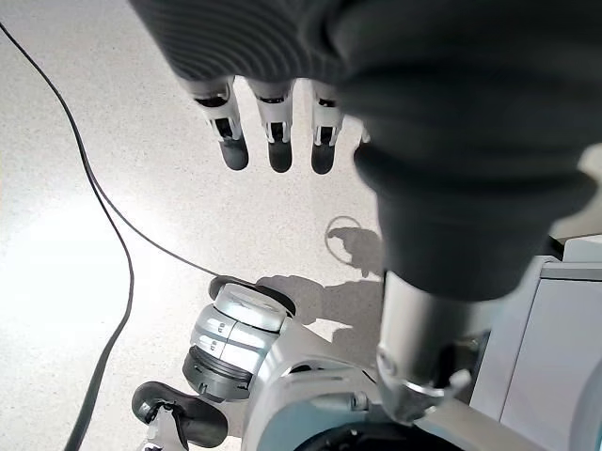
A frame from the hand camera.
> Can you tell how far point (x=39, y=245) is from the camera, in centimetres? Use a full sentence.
Relative to the camera, point (x=39, y=245) sits at a depth of 55.7 centimetres.
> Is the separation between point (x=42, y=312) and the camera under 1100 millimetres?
yes
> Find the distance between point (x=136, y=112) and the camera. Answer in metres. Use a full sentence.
The range from the camera to point (x=136, y=112) is 0.627 metres.
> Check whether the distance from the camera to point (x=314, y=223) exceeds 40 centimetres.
yes
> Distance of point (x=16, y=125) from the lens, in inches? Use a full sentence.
The camera sees point (x=16, y=125) at a depth of 22.4 inches.
